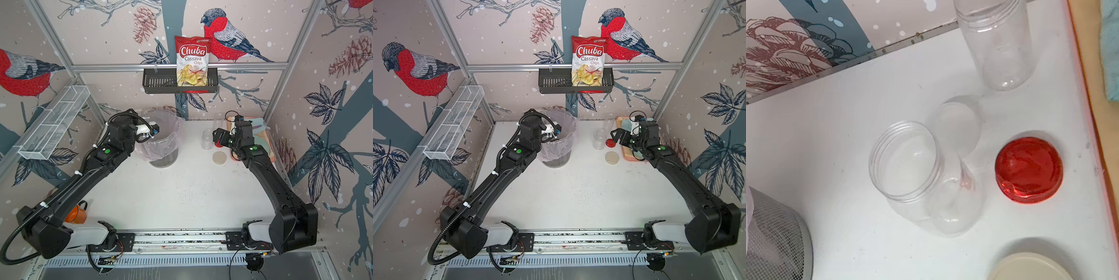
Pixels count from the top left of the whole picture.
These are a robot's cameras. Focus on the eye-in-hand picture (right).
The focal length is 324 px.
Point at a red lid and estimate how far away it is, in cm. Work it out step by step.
Position in the image: (1029, 169)
Opposite edges: (1025, 137), (1032, 204)
Span in the image = sqrt((1032 - 1025)**2 + (204 - 137)**2) = 67 px
Physical span ~ 6.4 cm
Depth = focal length * physical span / span in the image = 324 * 6.4 / 67 = 30.9 cm
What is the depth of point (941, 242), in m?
0.348
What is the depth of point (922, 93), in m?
0.438
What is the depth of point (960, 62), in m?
0.428
